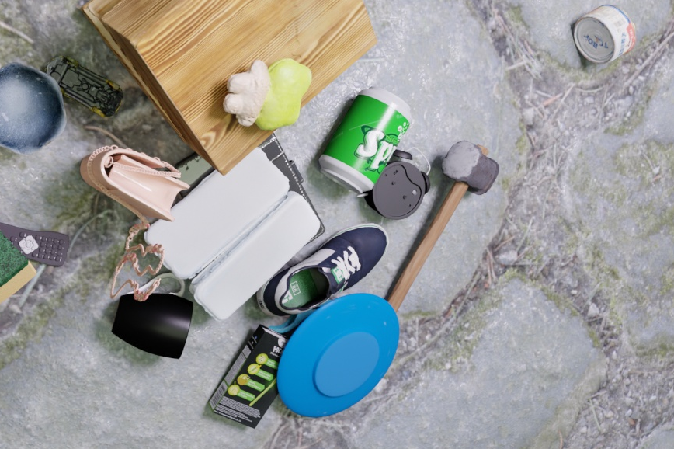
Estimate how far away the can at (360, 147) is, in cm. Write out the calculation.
Opposite edges: (393, 93), (339, 183)
Physical size across the line of sight ~ 15.3 cm
Size in the image = sqrt((393 - 339)**2 + (183 - 93)**2) = 105 px
Focal length ~ 710 px
Distance from the camera = focal length * physical size / size in the image = 710 * 15.3 / 105 = 103.5 cm
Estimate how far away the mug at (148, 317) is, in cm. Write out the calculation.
Opposite edges: (169, 272), (147, 352)
Physical size across the line of sight ~ 11.6 cm
Size in the image = sqrt((169 - 147)**2 + (352 - 272)**2) = 83 px
Distance from the camera = focal length * physical size / size in the image = 710 * 11.6 / 83 = 99.2 cm
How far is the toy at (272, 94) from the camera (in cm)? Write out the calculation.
Opposite edges: (227, 83), (311, 83)
Physical size across the line of sight ~ 9.9 cm
Size in the image = 311 - 227 = 84 px
Distance from the camera = focal length * physical size / size in the image = 710 * 9.9 / 84 = 83.7 cm
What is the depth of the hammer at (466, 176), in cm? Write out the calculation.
Opposite edges: (492, 159), (386, 299)
Physical size across the line of sight ~ 27.5 cm
Size in the image = sqrt((492 - 386)**2 + (299 - 159)**2) = 176 px
Distance from the camera = focal length * physical size / size in the image = 710 * 27.5 / 176 = 110.9 cm
